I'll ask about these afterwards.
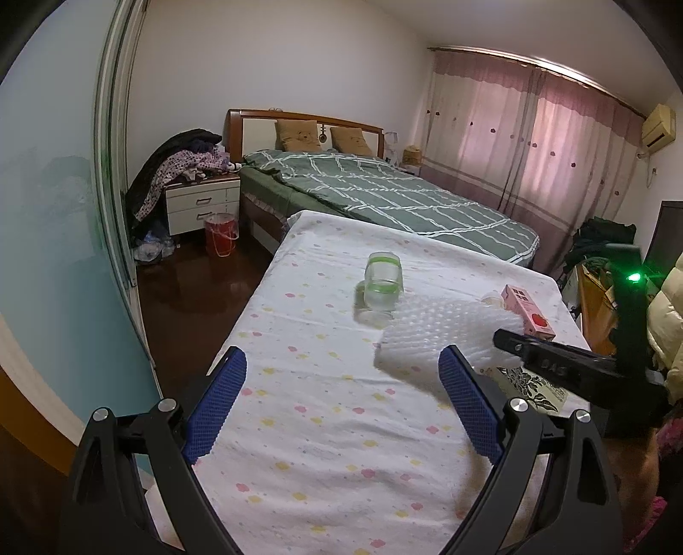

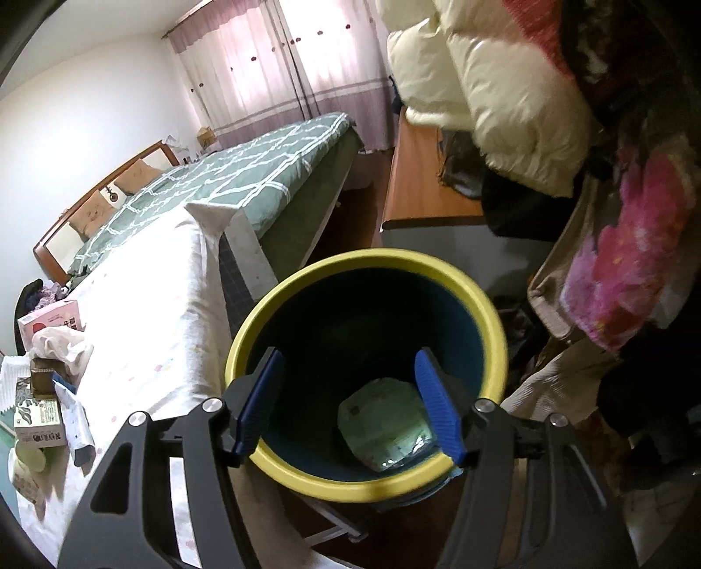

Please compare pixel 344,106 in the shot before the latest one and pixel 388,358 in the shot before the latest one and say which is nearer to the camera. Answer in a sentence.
Checking pixel 344,106 in the shot before the latest one against pixel 388,358 in the shot before the latest one, the one with less depth is pixel 388,358 in the shot before the latest one.

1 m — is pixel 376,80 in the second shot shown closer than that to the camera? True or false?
false

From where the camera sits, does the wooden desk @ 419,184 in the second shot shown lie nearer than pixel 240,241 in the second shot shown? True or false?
false

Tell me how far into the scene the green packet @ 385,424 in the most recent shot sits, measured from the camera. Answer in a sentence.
The depth of the green packet @ 385,424 in the most recent shot is 0.4 m.

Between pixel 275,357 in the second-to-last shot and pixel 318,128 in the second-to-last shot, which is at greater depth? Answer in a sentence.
As for pixel 275,357 in the second-to-last shot and pixel 318,128 in the second-to-last shot, the farther away is pixel 318,128 in the second-to-last shot.

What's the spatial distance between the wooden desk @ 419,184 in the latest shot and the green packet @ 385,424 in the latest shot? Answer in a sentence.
The actual distance between the wooden desk @ 419,184 in the latest shot and the green packet @ 385,424 in the latest shot is close to 0.6 m.

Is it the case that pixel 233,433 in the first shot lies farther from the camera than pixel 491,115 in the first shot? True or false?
false

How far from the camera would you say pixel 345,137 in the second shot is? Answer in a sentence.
Pixel 345,137 in the second shot is at a depth of 1.7 m.

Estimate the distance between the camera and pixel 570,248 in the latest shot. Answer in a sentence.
The picture puts pixel 570,248 in the latest shot at a depth of 0.2 m.

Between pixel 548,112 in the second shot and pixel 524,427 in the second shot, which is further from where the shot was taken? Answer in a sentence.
Of pixel 524,427 in the second shot and pixel 548,112 in the second shot, the one farther from the camera is pixel 548,112 in the second shot.

